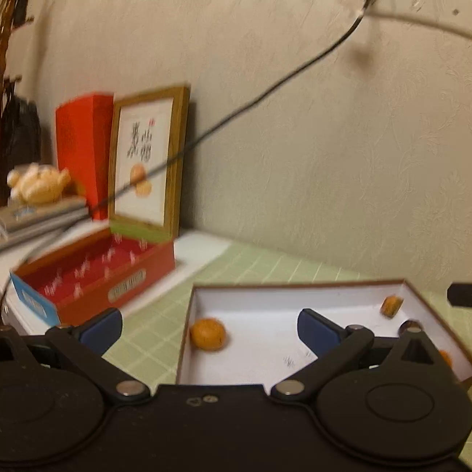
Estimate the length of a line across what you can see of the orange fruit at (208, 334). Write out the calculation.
Physical size ≈ 4.0 cm
Edges: (207, 317), (210, 352)
Size in pixels = √((210 - 207)² + (352 - 317)²) = 35 px
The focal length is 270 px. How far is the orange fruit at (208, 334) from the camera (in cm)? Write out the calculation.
Distance from the camera = focal length × physical size / size in pixels = 270 × 4.0 / 35 = 30.9 cm
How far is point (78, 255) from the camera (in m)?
0.476
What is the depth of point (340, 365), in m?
0.069
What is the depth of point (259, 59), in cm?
43.2
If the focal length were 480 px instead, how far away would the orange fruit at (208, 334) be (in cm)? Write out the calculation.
Distance from the camera = focal length × physical size / size in pixels = 480 × 4.0 / 35 = 54.9 cm
